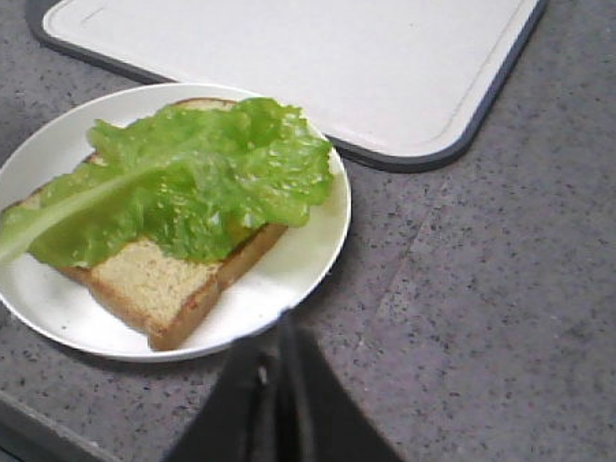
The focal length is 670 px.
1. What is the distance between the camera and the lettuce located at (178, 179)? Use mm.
312
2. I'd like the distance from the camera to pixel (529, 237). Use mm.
352
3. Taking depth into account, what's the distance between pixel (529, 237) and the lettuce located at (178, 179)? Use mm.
179
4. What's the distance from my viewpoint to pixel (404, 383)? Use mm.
297
